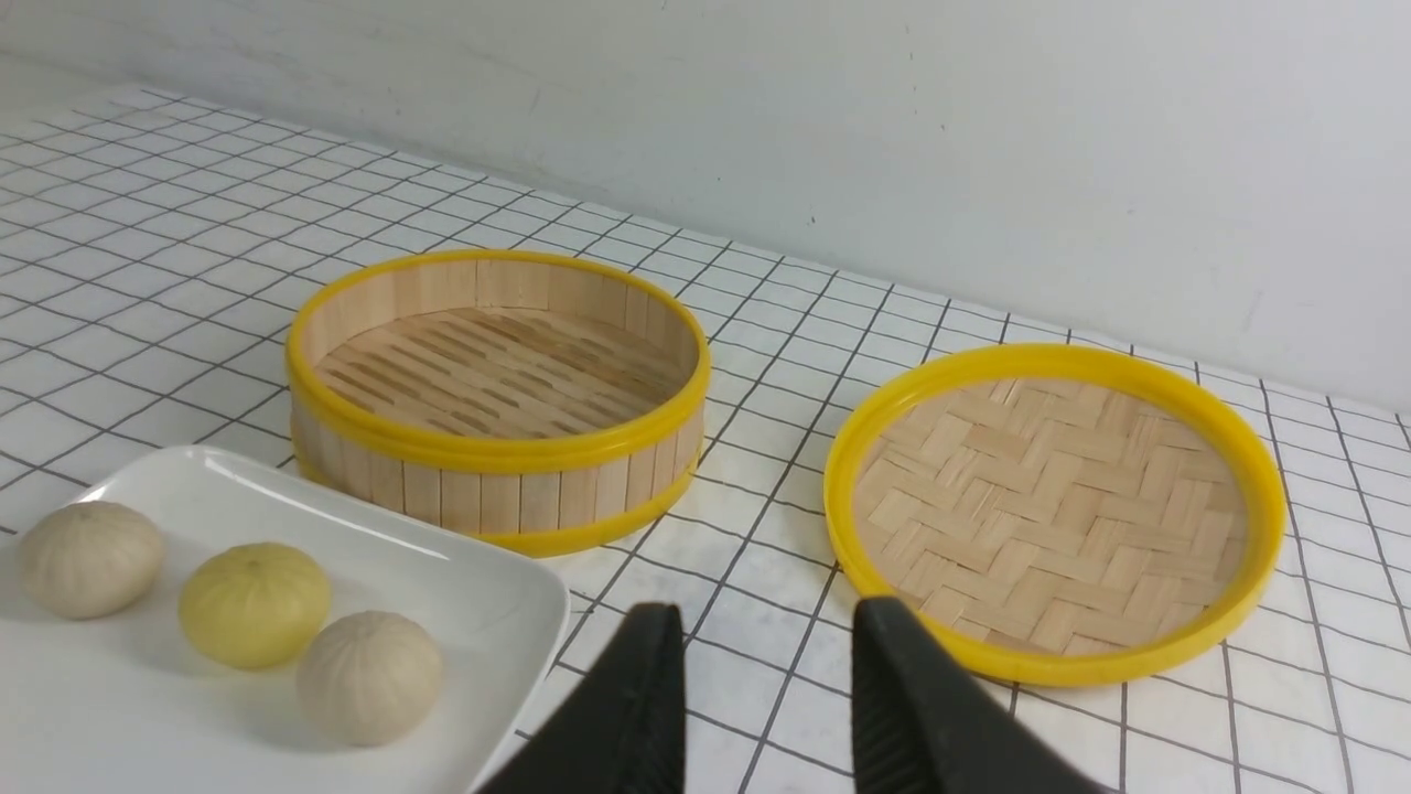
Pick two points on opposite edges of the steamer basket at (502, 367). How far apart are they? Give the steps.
Physical span: about 21.3 cm
Edges: (286, 358), (703, 434)
Span in pixels = sqrt((703 - 286)^2 + (434 - 358)^2) = 424 px
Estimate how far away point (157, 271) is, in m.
0.705
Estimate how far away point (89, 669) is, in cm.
39.7
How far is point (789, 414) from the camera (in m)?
0.640
